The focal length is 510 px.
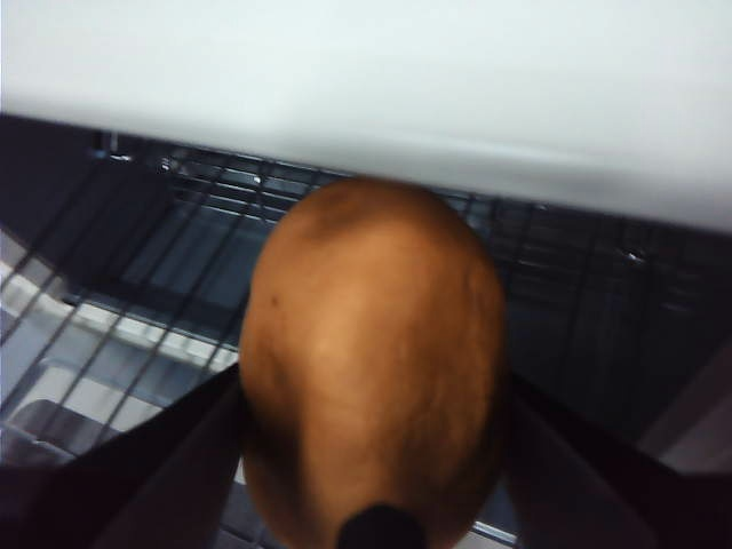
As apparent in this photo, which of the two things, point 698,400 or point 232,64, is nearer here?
point 232,64

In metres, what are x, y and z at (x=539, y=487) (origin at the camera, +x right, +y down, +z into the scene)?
(0.032, 0.042, 0.102)

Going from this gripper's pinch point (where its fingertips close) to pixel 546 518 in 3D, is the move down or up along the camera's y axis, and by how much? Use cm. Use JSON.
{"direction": "down", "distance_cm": 2.1}

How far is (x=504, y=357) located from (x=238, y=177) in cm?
20.4

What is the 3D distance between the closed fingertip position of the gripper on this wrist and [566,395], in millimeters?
116

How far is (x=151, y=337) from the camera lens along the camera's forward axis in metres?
0.227

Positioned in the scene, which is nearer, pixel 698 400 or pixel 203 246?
pixel 698 400

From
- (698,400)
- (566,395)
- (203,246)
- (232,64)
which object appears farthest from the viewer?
(203,246)

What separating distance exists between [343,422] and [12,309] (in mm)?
228

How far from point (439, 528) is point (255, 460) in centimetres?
4.0

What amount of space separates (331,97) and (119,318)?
0.214 metres

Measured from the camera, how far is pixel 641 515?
0.236ft

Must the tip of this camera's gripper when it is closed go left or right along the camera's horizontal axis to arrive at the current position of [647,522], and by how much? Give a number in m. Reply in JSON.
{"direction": "right", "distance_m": 0.037}

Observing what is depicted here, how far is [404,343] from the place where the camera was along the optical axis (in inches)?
3.37

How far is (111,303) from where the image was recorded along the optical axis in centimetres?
24.7

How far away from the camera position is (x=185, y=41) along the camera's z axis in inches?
2.41

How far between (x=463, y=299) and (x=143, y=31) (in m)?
0.064

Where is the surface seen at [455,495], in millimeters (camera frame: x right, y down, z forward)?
(15, 41, 94)

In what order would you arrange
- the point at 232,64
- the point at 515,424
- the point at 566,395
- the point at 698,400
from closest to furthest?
the point at 232,64, the point at 515,424, the point at 698,400, the point at 566,395

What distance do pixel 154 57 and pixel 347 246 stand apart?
41 millimetres

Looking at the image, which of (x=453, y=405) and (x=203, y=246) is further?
(x=203, y=246)

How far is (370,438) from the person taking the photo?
0.084 m

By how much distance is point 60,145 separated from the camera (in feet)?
0.769

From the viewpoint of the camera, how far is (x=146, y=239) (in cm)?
27.6

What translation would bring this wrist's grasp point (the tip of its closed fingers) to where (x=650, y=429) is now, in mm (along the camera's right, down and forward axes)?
(87, 23, 29)

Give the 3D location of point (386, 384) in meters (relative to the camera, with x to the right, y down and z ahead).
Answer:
(0.002, 0.018, 0.084)

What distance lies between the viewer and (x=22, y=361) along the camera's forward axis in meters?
0.234
